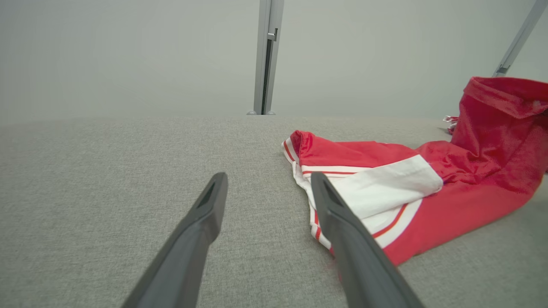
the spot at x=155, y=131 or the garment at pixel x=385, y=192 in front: The garment at pixel x=385, y=192.
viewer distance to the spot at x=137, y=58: 23.1 inches.
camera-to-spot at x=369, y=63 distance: 29.1 inches.
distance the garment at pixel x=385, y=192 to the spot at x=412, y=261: 2.6 inches.
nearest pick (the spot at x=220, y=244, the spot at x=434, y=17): The spot at x=220, y=244.
